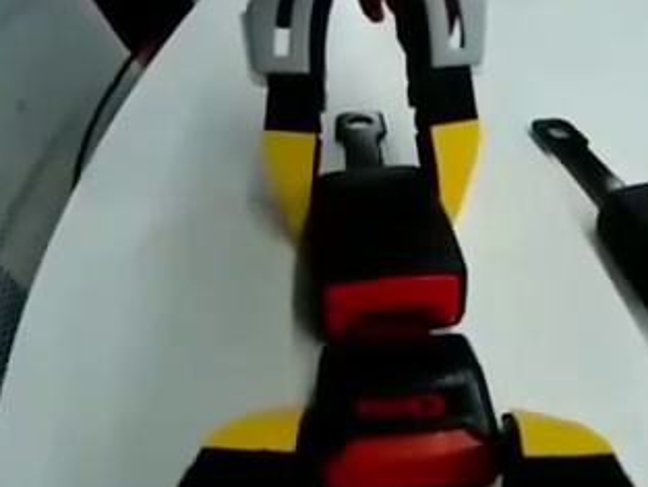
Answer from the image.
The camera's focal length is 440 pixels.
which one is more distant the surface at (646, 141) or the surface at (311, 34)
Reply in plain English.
Farther: the surface at (646, 141)
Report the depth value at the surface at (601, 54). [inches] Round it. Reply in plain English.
That's 12 inches.
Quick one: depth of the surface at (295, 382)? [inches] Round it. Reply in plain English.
6 inches from the camera.
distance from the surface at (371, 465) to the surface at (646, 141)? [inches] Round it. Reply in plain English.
Looks like 10 inches.
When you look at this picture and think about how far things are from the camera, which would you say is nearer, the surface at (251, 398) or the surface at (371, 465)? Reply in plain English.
It's the surface at (371, 465).
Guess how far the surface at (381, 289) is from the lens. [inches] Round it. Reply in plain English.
Looks like 5 inches.
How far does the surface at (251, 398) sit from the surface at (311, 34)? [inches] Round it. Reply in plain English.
They're about 5 inches apart.
